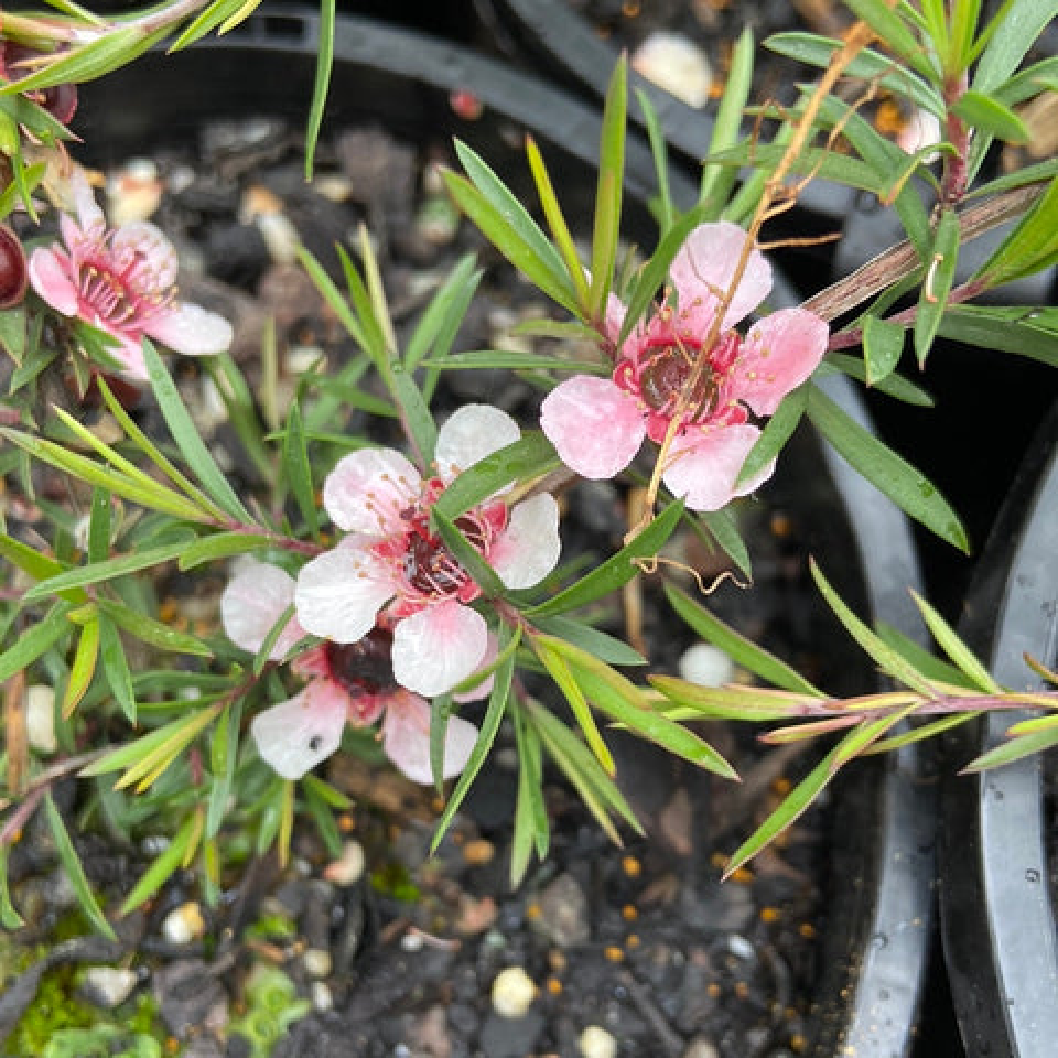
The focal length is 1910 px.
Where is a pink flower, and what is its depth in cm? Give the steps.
Position in the image: (668, 369)
Edges: (594, 477), (770, 267)
Span in pixels = sqrt((770 - 594)^2 + (477 - 267)^2) = 274 px
Real span: about 2.3 cm
Depth = focal length * real span / span in pixels = 1910 * 2.3 / 274 = 16.0 cm
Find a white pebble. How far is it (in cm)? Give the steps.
Position in the image: (675, 67)
Edges: (642, 42), (708, 91)
Span in pixels = sqrt((708 - 642)^2 + (91 - 42)^2) = 82 px
Real span: about 1.2 cm
Depth = focal length * real span / span in pixels = 1910 * 1.2 / 82 = 28.0 cm
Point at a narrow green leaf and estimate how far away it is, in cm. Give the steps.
Position in the image: (609, 190)
Edges: (598, 318), (622, 56)
Span in pixels = sqrt((622 - 598)^2 + (318 - 56)^2) = 263 px
Real span: about 2.0 cm
Depth = focal length * real span / span in pixels = 1910 * 2.0 / 263 = 14.5 cm
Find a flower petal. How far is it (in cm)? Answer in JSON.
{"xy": [776, 358], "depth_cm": 15.7}
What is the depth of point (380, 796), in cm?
23.0
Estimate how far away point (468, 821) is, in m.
0.234
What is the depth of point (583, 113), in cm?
23.3
